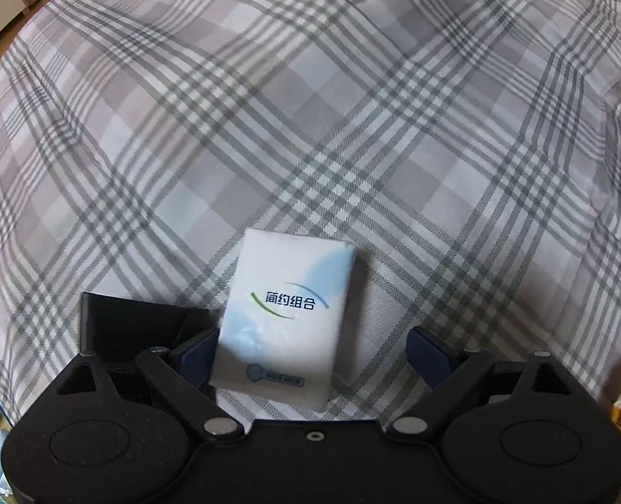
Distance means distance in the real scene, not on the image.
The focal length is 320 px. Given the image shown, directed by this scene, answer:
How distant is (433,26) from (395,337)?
22.4 cm

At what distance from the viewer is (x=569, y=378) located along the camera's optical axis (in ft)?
0.212

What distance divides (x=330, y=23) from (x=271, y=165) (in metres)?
0.104

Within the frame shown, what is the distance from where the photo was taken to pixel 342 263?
0.132 m

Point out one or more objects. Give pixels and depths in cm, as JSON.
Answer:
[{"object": "plaid cloth", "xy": [313, 147], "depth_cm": 18.0}, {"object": "black folded case", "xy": [137, 325], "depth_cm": 11.8}]

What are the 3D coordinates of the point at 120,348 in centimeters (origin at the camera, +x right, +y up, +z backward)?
(-7.7, -3.9, -11.0)

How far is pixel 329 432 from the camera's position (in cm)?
6.1

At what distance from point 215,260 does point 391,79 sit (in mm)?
157

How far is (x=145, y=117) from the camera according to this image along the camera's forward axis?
165mm

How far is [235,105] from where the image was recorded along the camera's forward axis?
17.0 centimetres

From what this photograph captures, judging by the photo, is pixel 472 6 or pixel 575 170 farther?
pixel 472 6

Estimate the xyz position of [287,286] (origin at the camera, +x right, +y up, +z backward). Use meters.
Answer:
(-0.009, -0.014, -0.130)

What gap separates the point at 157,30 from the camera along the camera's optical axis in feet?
0.597

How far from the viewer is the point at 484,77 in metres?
0.190

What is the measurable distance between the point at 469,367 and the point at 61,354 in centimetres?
21.7

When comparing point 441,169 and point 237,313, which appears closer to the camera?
point 237,313

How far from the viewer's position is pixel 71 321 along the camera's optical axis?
15.6 centimetres

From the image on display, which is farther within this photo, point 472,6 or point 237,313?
point 472,6
